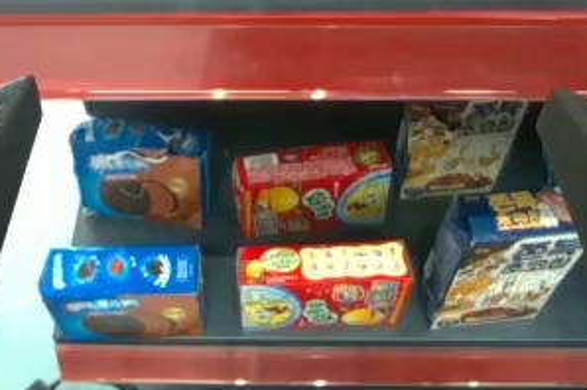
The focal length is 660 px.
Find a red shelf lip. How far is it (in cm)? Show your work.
Pixel: (438, 54)
Edges: (346, 14), (346, 97)
Size in pixels = 97 − 14 = 83 px
True size ≈ 3.5 cm
Distance = focal length × true size ÷ size in pixels = 660 × 3.5 ÷ 83 = 27.8 cm
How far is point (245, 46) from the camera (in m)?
0.276
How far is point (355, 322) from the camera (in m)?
0.544
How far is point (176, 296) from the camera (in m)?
0.497
